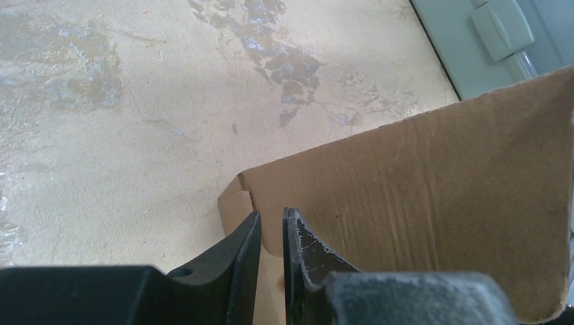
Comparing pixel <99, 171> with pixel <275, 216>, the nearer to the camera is pixel <275, 216>.
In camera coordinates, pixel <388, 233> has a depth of 11.2 cm.
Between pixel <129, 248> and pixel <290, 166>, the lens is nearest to pixel <290, 166>.
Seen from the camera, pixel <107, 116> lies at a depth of 22.5 cm.
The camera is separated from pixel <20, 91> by 20.0 cm.
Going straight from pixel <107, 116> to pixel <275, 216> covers 16.0 cm.
